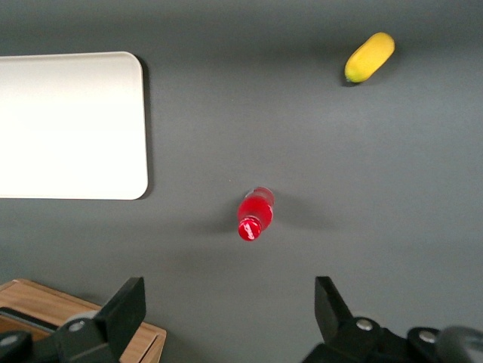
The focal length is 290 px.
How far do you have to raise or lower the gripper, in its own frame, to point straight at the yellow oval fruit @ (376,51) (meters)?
up by 0.214 meters
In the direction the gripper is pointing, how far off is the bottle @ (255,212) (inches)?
around 8.9 inches
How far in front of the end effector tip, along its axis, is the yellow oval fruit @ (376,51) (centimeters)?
around 31.4 centimeters
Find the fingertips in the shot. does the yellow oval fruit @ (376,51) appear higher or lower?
higher
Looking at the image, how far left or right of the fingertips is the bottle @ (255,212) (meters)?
right by 0.022 meters
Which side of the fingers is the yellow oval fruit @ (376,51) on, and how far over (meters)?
right by 0.207 meters
